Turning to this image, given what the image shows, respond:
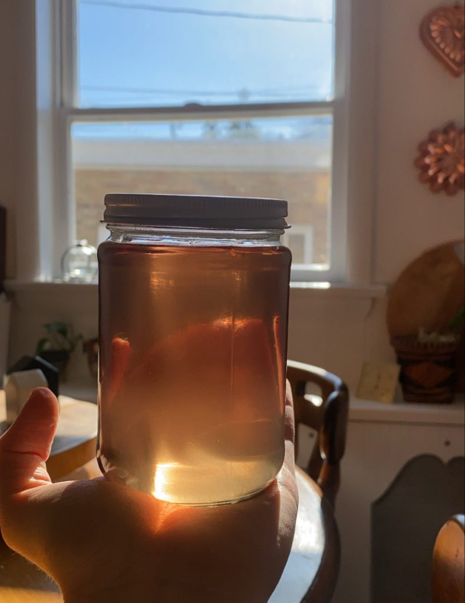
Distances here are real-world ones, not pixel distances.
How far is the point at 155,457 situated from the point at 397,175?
166 centimetres

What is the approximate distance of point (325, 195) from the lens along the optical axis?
2.03 metres

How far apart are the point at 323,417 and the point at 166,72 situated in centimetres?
144

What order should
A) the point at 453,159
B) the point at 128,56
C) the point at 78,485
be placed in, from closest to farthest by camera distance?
the point at 78,485 → the point at 453,159 → the point at 128,56

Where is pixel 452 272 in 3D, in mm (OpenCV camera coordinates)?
(703, -91, 1822)

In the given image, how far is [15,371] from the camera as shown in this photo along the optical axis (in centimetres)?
121

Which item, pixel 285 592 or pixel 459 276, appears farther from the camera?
pixel 459 276

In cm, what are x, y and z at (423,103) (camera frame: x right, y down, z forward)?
(61, -63, 181)

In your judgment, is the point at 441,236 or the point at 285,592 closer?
the point at 285,592

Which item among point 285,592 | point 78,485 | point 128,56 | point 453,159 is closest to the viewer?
point 78,485

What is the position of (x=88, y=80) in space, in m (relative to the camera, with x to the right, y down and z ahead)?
(-0.55, -0.84, 2.16)

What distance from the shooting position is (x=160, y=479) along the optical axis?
1.24 feet

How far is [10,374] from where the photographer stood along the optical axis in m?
1.16

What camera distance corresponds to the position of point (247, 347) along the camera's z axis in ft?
1.26

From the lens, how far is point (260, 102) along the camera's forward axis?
202 cm

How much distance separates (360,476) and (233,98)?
53.6 inches

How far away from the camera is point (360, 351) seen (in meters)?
1.91

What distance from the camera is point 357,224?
185 centimetres

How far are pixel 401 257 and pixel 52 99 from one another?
140 centimetres

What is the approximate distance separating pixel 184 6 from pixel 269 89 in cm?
43

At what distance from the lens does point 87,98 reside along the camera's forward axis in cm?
217

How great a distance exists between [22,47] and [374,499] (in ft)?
6.29
